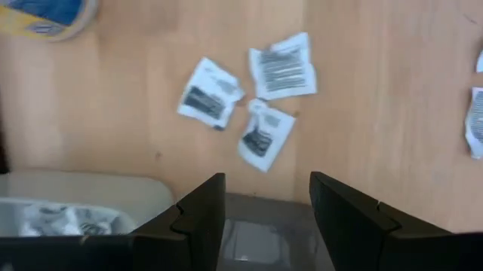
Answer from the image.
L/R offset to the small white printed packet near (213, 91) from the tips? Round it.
Looks like 4 centimeters to the left.
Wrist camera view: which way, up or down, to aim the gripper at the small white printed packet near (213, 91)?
The gripper should go up.
